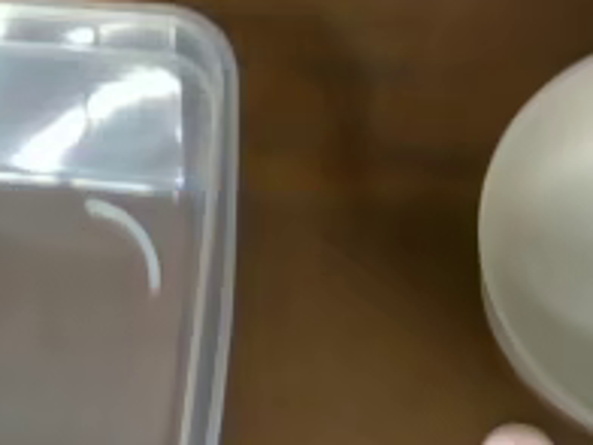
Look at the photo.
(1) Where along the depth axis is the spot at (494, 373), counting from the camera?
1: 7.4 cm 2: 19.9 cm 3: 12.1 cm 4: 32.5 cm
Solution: 4
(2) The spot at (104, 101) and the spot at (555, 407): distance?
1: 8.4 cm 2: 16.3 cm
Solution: 2
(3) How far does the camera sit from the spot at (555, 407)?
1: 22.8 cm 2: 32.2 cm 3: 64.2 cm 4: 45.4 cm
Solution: 2
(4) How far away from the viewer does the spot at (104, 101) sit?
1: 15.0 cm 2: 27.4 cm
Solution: 2
